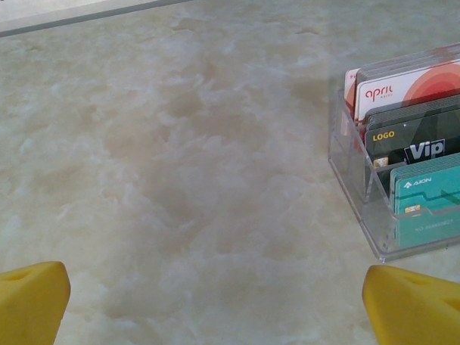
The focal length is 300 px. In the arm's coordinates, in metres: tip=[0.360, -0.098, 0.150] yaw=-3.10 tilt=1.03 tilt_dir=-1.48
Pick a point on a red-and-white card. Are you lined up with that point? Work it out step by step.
Red-and-white card: at (414, 85)
Spot straight below the gripper: (230, 324)
Gap right in the image ≈ 0.136 m
Gap up in the image ≈ 0.140 m
Image right, in the arm's axes = (cos(yaw), sin(yaw)) = (cos(-3.10), sin(-3.10)) = (-0.999, -0.042)
Image up, in the arm's axes = (-sin(yaw), cos(yaw)) = (0.042, -0.999)
Move = gap right × image right + gap up × image up = 0.136 × (-0.999, -0.042) + 0.140 × (0.042, -0.999) = (-0.130, -0.146) m
New position = tip + move = (0.360, -0.098) + (-0.130, -0.146) = (0.230, -0.244) m
Distance to move = √((-0.130)² + (-0.146)²) = 0.195 m
Lined up (within 0.02 m)? 0.195 ≥ 0.02, so no
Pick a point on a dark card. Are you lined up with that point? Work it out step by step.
Dark card: at (418, 130)
Spot straight below the gripper: (230, 324)
Gap right in the image ≈ 0.136 m
Gap up in the image ≈ 0.112 m
Image right, in the arm's axes = (cos(yaw), sin(yaw)) = (cos(-3.10), sin(-3.10)) = (-0.999, -0.042)
Image up, in the arm's axes = (-sin(yaw), cos(yaw)) = (0.042, -0.999)
Move = gap right × image right + gap up × image up = 0.136 × (-0.999, -0.042) + 0.112 × (0.042, -0.999) = (-0.131, -0.118) m
New position = tip + move = (0.360, -0.098) + (-0.131, -0.118) = (0.229, -0.216) m
Distance to move = √((-0.131)² + (-0.118)²) = 0.176 m
Lined up (within 0.02 m)? 0.176 ≥ 0.02, so no
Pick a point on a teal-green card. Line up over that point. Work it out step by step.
Teal-green card: at (430, 206)
Spot straight below the gripper: (230, 324)
Gap right in the image ≈ 0.140 m
Gap up in the image ≈ 0.067 m
Image right, in the arm's axes = (cos(yaw), sin(yaw)) = (cos(-3.10), sin(-3.10)) = (-0.999, -0.042)
Image up, in the arm's axes = (-sin(yaw), cos(yaw)) = (0.042, -0.999)
Move = gap right × image right + gap up × image up = 0.140 × (-0.999, -0.042) + 0.067 × (0.042, -0.999) = (-0.137, -0.073) m
New position = tip + move = (0.360, -0.098) + (-0.137, -0.073) = (0.223, -0.171) m
Distance to move = √((-0.137)² + (-0.073)²) = 0.155 m
Lined up already (within 0.02 m)? 0.155 ≥ 0.02, so no
